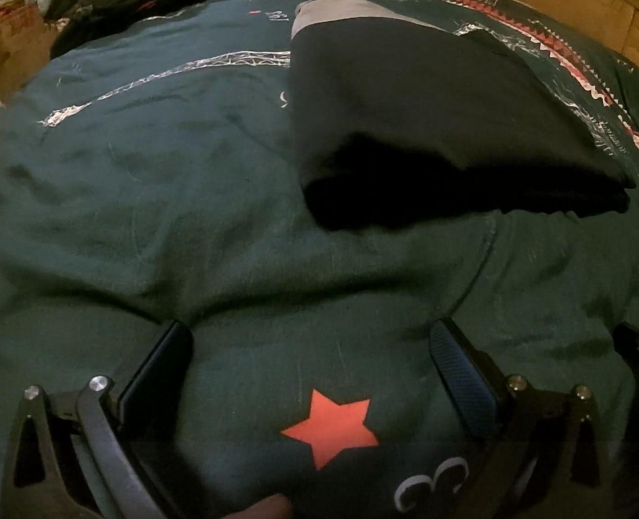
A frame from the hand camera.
Give the 3D distance separating the surface at (192, 426) and the surface at (463, 375). (Unit: cm) Roughly is fine. Reply in plain English.
Answer: Somewhere around 8 cm.
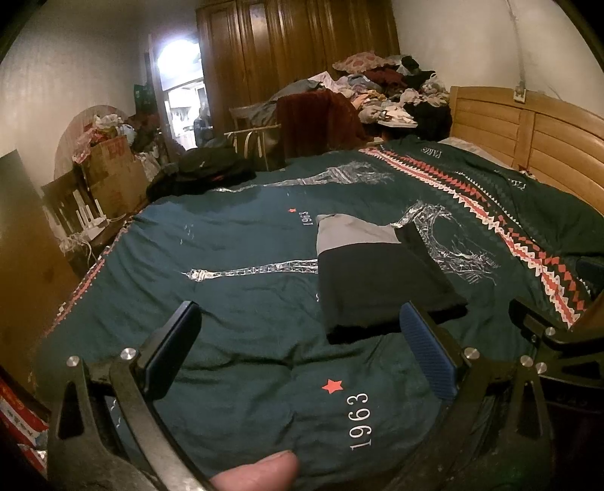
Give the 3D distance separating the surface at (179, 98) and the surface at (364, 298). (Unit: cm) Roughly is fine. Reply in plain English.
Answer: Somewhere around 290 cm.
